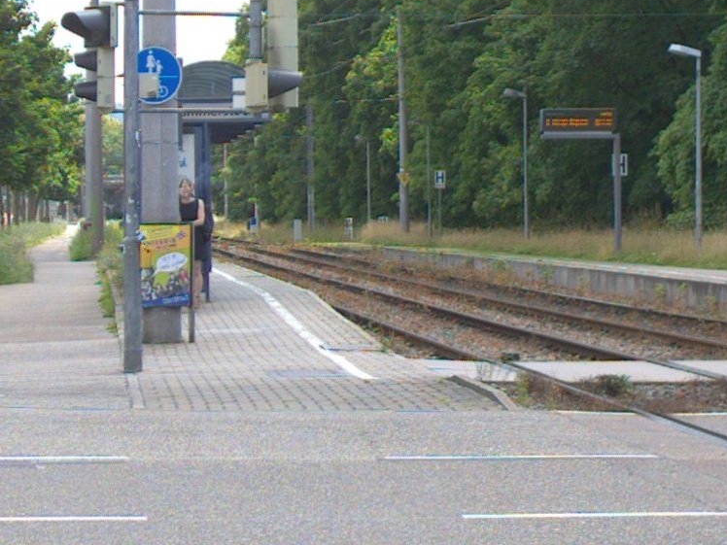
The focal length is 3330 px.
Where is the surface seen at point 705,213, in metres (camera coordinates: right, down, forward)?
(7.74, -1.33, 75.94)

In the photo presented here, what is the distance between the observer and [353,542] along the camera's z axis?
14.1m

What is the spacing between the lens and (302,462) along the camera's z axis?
18488 millimetres

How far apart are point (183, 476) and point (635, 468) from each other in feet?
8.28

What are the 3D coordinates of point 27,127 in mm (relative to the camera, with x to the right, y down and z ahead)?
(-7121, -3054, 70418)

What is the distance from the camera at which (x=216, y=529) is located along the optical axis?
47.7 ft

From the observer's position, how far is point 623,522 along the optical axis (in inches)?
584

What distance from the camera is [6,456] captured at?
18.8m

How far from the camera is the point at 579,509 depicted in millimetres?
15600

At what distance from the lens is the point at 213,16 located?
29675 millimetres

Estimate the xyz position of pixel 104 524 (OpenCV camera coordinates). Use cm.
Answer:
(-114, 111, 1471)

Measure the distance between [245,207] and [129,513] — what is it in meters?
26.9

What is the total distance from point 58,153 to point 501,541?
58.6m

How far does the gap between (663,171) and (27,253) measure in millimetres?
15828

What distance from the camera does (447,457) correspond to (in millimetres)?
18991

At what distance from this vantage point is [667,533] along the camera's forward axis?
14.5 metres
